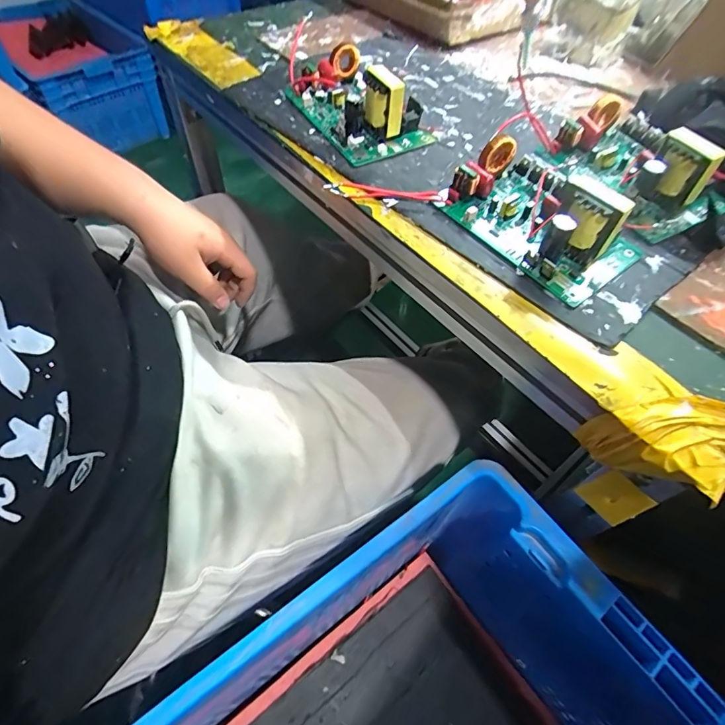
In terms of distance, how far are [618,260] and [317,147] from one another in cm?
28.3

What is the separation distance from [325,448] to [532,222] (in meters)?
0.252

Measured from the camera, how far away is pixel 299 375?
0.449 metres

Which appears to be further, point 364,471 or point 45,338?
point 364,471

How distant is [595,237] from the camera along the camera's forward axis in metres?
0.312

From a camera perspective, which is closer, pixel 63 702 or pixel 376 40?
pixel 63 702

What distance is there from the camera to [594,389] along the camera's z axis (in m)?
0.279

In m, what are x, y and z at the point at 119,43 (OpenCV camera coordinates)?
(-0.940, -1.234, 1.710)

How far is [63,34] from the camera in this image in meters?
1.698

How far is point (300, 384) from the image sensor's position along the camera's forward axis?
425 millimetres

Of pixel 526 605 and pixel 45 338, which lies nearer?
pixel 45 338

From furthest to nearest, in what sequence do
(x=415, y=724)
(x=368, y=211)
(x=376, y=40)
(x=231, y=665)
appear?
(x=376, y=40)
(x=415, y=724)
(x=368, y=211)
(x=231, y=665)

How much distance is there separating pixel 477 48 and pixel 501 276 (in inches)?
17.13

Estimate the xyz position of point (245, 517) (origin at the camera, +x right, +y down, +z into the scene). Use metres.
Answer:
(-0.089, 0.117, 0.334)

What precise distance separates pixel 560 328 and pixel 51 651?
375mm

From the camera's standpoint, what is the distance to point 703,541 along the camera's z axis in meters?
0.459

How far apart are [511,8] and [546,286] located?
20.65 inches

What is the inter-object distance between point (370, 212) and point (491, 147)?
0.371 feet

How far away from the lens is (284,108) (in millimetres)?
467

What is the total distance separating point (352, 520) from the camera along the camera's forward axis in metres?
0.410

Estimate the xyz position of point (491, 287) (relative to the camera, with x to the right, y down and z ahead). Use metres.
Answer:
(0.096, -0.056, 0.329)

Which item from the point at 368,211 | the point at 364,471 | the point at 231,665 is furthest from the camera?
the point at 364,471

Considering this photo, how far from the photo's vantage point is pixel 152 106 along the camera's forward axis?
1.638 meters
